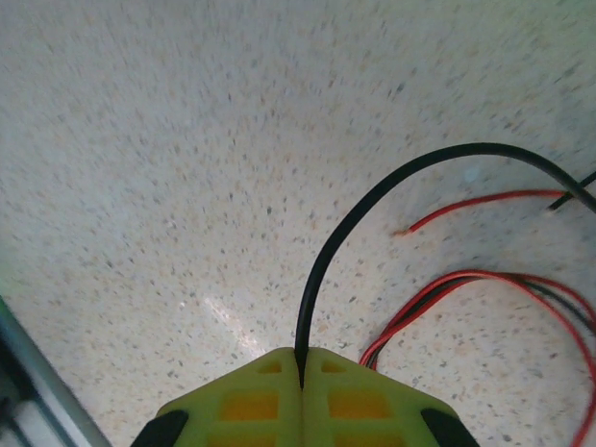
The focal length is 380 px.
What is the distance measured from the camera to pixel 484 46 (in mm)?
207

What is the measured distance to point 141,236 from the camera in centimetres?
25.6

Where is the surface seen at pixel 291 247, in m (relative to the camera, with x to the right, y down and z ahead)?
(-0.004, 0.015, 0.227)

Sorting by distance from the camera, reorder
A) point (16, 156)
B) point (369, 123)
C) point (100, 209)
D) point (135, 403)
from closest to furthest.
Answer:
1. point (369, 123)
2. point (135, 403)
3. point (100, 209)
4. point (16, 156)

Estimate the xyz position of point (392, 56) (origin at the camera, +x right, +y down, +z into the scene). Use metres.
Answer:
(0.055, -0.098, 0.221)

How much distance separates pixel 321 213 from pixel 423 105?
0.277 ft

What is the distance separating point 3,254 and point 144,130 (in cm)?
15.2

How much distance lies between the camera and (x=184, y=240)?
247 mm

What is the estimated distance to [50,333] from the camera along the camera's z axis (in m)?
0.27

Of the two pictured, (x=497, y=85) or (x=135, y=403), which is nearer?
(x=497, y=85)

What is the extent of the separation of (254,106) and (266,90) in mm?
12

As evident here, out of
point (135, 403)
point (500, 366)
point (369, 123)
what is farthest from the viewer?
point (135, 403)

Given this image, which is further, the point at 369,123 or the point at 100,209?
the point at 100,209

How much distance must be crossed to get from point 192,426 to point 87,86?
29.3 cm

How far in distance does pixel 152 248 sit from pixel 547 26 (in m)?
0.27

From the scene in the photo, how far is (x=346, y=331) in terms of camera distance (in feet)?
0.70

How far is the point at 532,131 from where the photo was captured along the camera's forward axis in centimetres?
19.7

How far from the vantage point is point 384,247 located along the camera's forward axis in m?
0.21

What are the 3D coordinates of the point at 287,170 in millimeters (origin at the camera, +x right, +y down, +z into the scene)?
(-6, -32, 232)

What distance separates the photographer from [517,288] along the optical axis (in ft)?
0.63

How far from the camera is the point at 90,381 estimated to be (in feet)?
0.84

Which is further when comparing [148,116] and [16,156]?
[16,156]
